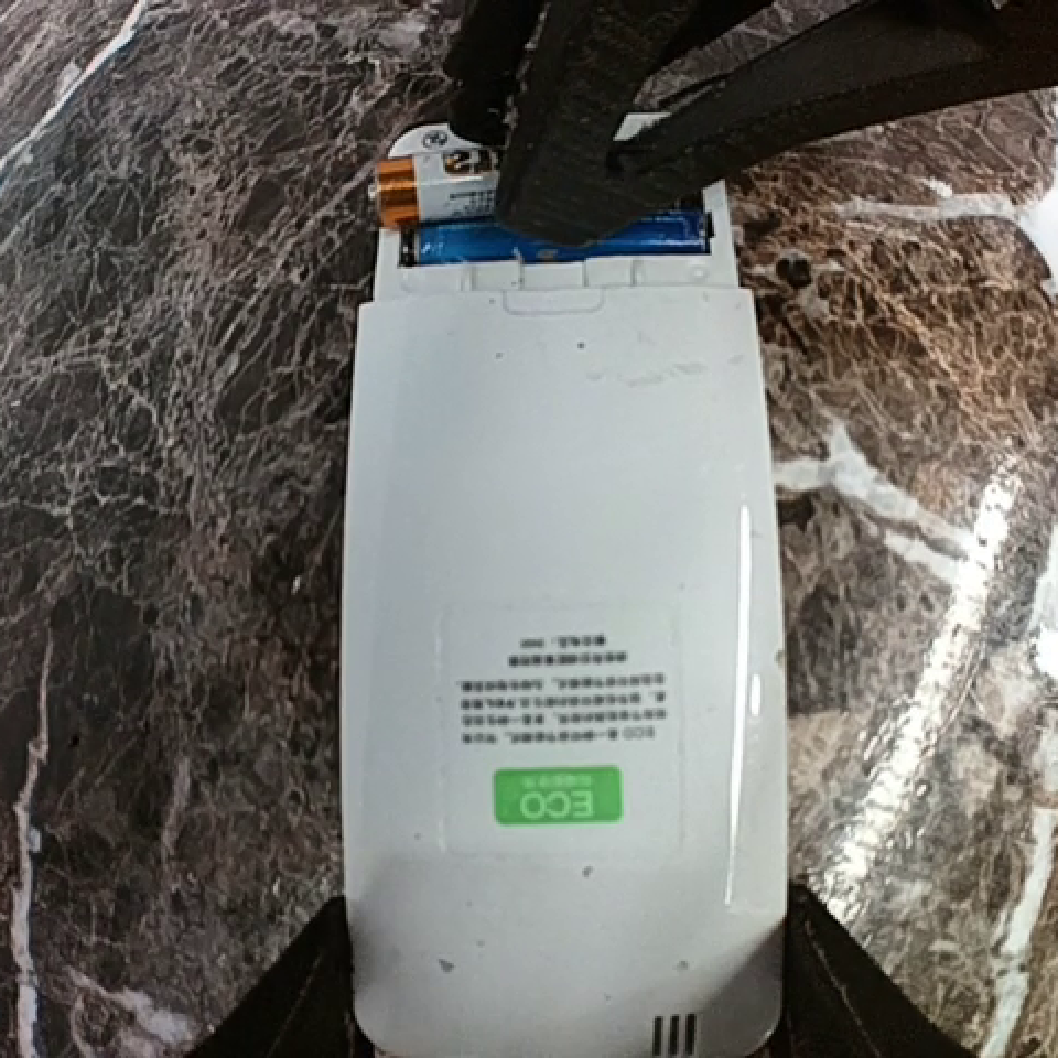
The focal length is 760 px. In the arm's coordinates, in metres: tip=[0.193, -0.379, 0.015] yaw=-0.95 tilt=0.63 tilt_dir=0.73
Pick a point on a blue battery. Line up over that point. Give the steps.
Blue battery: pixel (666, 232)
Going straight down, the gripper lands at: (570, 932)
Gap right in the image ~ 0.016 m
Gap up in the image ~ 0.095 m
Image right, in the arm's axes = (cos(yaw), sin(yaw)) = (cos(-0.95), sin(-0.95)) = (0.582, -0.813)
Image up, in the arm's axes = (-sin(yaw), cos(yaw)) = (0.813, 0.582)
Move = gap right * image right + gap up * image up = 0.016 * (0.582, -0.813) + 0.095 * (0.813, 0.582) = (0.087, 0.042) m
Target = tip + move = (0.193, -0.379) + (0.087, 0.042) = (0.280, -0.337) m
Distance to move = sqrt(0.087**2 + 0.042**2) = 0.097 m
Lined up already (within 0.02 m)? 0.097 >= 0.02, so no
